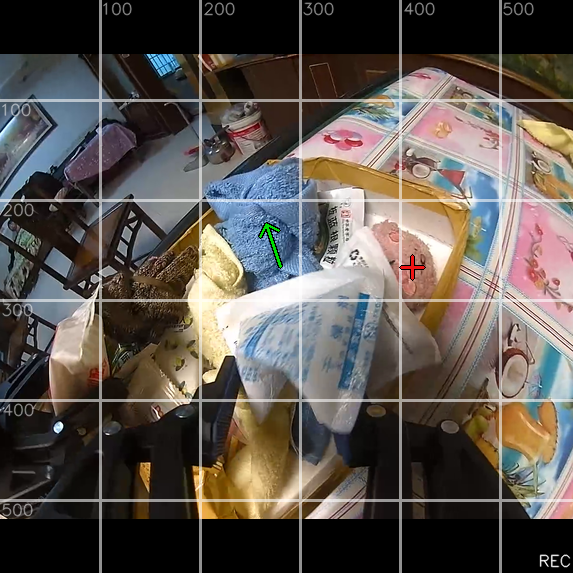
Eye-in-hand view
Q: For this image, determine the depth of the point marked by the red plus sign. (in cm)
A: 13.0cm
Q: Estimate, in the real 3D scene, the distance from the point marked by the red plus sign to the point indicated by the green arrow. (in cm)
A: 8.5cm
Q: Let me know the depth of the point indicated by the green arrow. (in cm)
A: 13.6cm
